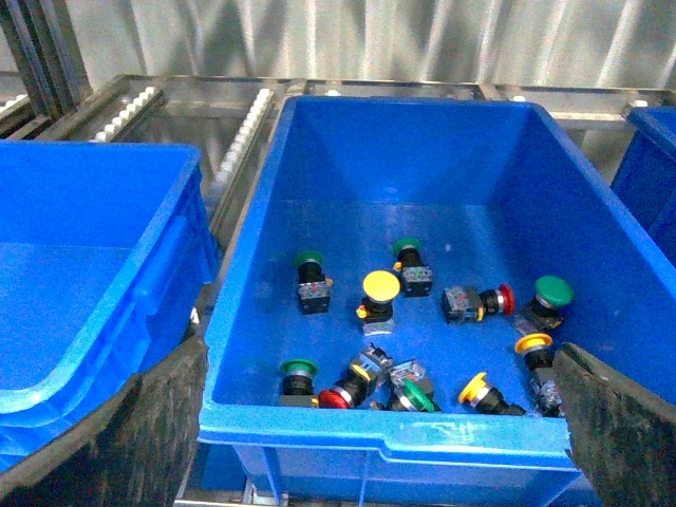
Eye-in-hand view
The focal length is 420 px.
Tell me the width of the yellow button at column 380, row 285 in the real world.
4.2 centimetres

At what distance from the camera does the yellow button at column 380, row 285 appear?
48.6 centimetres

